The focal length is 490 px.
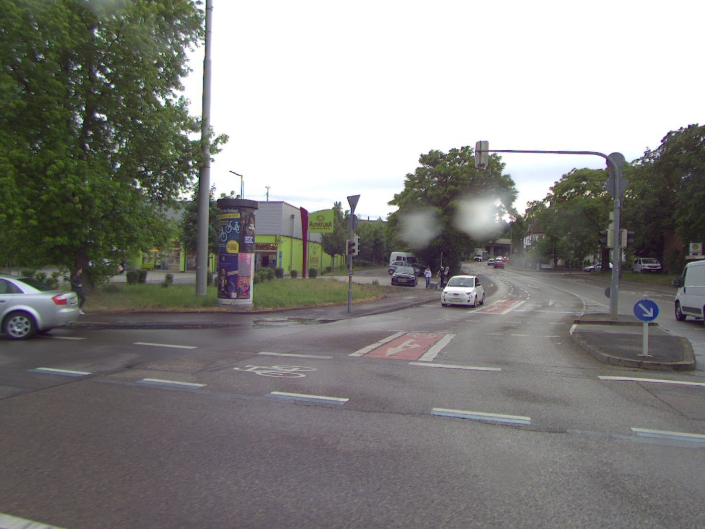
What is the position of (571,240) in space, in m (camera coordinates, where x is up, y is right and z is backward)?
(3.20, 30.66, -70.65)

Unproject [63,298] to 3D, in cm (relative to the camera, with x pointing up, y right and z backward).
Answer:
(-75, -663, -1088)

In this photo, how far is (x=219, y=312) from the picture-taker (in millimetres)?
16911

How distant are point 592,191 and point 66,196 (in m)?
60.7

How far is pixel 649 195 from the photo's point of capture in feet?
148

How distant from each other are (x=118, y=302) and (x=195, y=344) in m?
8.61

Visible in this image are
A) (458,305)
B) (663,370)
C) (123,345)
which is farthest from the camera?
(458,305)

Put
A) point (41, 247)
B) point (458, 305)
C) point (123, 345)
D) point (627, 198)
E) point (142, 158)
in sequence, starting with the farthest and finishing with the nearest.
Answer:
point (627, 198)
point (458, 305)
point (142, 158)
point (41, 247)
point (123, 345)

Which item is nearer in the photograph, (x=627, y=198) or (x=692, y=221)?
(x=692, y=221)

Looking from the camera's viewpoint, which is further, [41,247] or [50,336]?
[41,247]

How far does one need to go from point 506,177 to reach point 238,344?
46904 millimetres

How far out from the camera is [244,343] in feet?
32.4

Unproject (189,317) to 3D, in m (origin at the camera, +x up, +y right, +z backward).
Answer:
(-1.56, -5.04, -14.87)

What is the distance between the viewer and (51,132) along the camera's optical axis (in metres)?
14.9

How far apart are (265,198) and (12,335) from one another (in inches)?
1697

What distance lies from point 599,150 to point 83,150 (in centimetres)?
1782

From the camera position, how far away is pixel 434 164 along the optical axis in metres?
51.4

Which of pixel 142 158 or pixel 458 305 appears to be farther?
pixel 458 305

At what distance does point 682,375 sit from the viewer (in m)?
7.67

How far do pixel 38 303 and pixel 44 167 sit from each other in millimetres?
8664

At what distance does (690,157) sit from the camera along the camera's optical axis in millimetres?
39433

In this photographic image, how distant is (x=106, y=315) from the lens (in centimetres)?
1421

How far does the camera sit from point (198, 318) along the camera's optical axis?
14965mm
